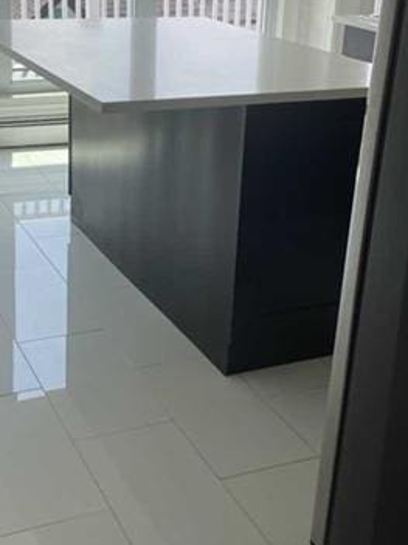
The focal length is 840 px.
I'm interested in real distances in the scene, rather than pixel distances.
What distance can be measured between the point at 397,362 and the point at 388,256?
184 millimetres

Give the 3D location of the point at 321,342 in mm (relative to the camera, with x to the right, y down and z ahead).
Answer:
(381, 221, 2774)

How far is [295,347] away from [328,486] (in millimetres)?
929

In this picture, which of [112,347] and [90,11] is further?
[90,11]

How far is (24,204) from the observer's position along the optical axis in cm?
395

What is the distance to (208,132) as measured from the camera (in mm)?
2577

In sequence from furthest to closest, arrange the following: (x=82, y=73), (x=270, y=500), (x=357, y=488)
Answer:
(x=82, y=73) → (x=270, y=500) → (x=357, y=488)

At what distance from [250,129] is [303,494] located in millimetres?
984

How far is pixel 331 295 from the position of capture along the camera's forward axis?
2722 mm

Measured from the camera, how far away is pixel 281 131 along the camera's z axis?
2.43 m

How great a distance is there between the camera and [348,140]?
254cm

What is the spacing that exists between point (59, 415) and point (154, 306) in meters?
0.73

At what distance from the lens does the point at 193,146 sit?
268 cm

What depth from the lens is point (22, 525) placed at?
1.97 meters

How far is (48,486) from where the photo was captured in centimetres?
210

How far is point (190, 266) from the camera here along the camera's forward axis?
9.09 ft

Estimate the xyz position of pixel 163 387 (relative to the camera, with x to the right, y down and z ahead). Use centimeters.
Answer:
(-12, 34, 254)

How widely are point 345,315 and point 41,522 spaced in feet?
2.84

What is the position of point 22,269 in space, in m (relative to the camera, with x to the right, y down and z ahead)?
(-0.71, -0.01, 3.26)

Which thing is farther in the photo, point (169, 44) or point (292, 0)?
point (292, 0)

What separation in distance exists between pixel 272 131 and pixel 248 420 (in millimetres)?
822

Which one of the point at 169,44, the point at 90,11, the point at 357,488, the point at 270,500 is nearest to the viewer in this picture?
the point at 357,488

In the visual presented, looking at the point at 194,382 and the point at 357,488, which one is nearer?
the point at 357,488
